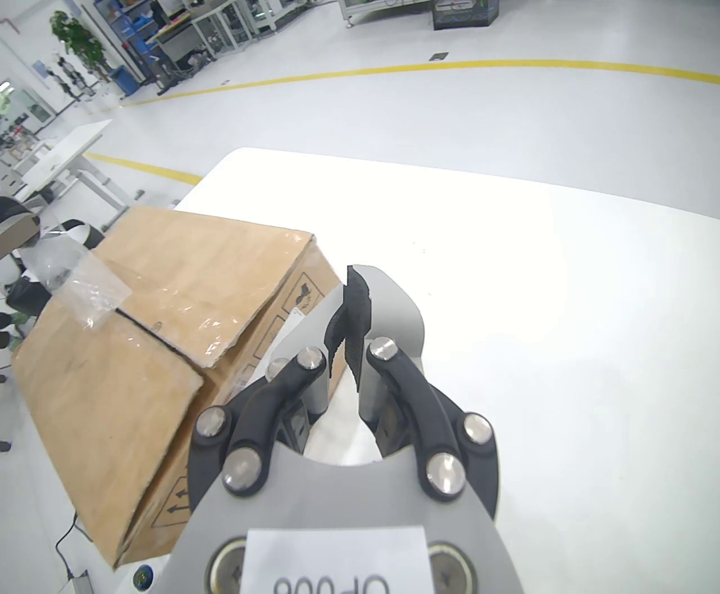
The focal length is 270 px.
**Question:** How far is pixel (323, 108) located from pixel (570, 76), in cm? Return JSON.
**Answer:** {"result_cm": 157.7}

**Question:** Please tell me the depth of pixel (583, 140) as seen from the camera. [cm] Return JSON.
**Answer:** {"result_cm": 109.6}

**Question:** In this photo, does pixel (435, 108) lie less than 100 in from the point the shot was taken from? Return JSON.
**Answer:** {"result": true}

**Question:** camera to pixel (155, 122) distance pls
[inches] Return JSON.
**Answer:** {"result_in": 132.4}

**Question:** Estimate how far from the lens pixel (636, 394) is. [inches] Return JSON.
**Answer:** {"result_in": 8.4}

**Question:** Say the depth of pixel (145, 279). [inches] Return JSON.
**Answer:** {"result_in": 9.9}

